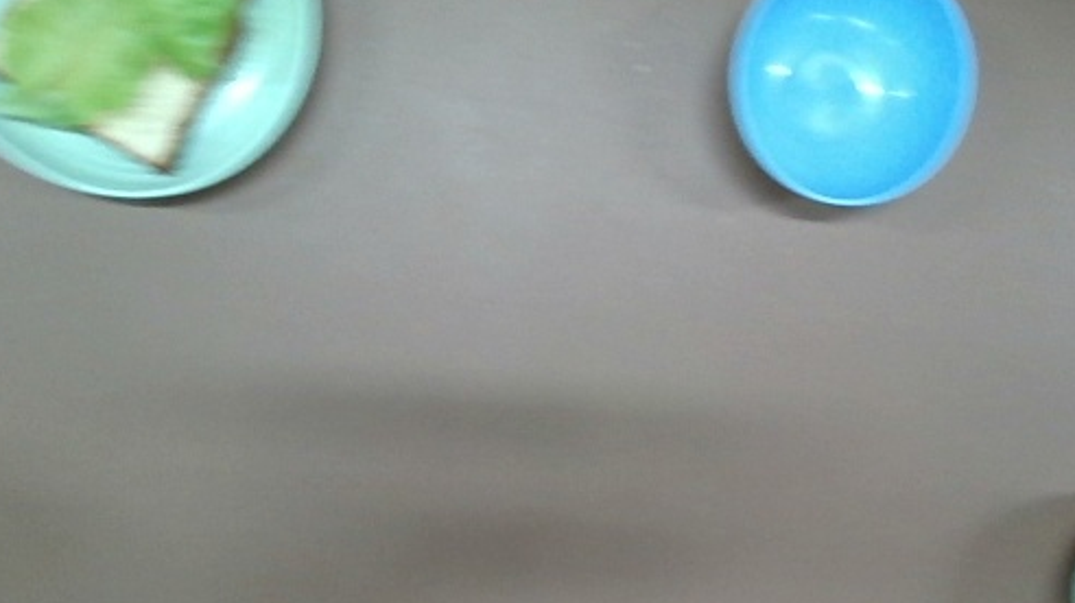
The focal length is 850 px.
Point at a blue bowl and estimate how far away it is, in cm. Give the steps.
Pixel: (853, 60)
Edges: (728, 76), (975, 76)
Size in the image = 975 − 728 = 247 px
Physical size ≈ 14.2 cm
Distance from the camera = focal length × physical size ÷ size in the image = 850 × 14.2 ÷ 247 = 48.9 cm
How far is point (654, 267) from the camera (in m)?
0.518
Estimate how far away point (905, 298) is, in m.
0.541
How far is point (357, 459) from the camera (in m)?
0.520
